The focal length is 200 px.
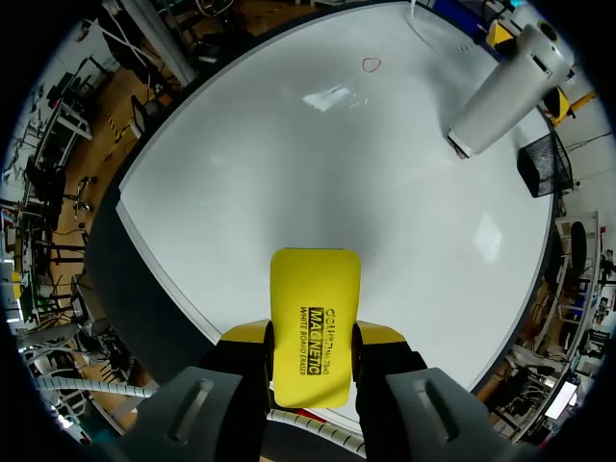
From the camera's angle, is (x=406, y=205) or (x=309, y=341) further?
(x=406, y=205)

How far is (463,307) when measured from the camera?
0.574 ft

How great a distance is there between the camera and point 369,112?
190 mm

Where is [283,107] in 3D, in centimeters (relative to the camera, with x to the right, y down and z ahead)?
(-3.3, -14.2, 19.0)

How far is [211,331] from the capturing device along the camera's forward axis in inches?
6.84

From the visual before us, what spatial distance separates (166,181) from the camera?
0.186 metres

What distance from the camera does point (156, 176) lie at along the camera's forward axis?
0.612ft

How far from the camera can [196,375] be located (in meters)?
0.055

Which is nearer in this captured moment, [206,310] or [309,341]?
[309,341]

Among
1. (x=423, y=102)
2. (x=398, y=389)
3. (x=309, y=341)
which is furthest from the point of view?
(x=423, y=102)

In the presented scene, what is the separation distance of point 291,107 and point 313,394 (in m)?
0.257

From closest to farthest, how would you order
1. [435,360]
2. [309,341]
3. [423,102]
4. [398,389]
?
[398,389] → [309,341] → [435,360] → [423,102]

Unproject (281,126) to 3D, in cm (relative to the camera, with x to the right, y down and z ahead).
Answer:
(-3.3, -11.4, 18.9)

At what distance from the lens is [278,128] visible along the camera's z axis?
18.8cm

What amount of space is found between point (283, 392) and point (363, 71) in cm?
33.6

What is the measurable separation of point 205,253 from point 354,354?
0.161 metres

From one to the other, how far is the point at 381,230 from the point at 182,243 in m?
0.200

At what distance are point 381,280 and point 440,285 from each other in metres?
0.070

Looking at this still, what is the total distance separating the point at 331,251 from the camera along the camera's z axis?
4.17 inches

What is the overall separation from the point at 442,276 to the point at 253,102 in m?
0.283

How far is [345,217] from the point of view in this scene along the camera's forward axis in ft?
0.596

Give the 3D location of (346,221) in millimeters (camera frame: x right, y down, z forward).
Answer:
(31, -13, 181)

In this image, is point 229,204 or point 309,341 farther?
point 229,204
